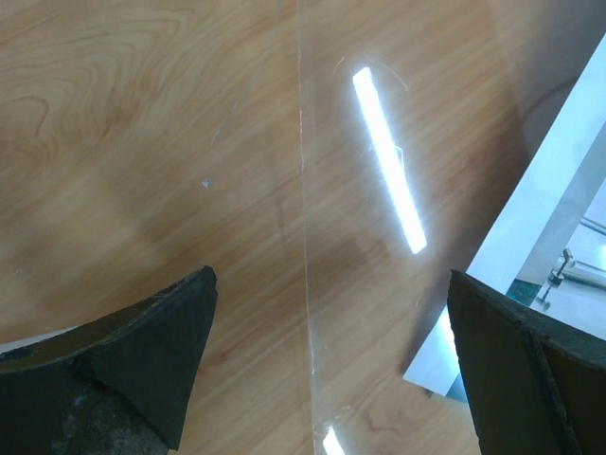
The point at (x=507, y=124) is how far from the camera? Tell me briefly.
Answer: I'd estimate 20.0 cm.
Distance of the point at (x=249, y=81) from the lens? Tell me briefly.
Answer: 15.5 cm or so.
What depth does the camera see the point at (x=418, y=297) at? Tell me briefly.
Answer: I'd estimate 19.0 cm.
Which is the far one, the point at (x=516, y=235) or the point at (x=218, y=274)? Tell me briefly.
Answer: the point at (x=516, y=235)
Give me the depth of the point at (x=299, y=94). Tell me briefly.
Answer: Approximately 16.2 cm.
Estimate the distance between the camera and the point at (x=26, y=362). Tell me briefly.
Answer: Depth: 7.0 cm.
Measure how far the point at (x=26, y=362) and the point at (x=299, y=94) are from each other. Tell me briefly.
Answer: Roughly 12.7 cm in a straight line.
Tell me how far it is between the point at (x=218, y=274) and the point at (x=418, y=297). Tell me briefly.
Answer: Straight line: 9.3 cm.
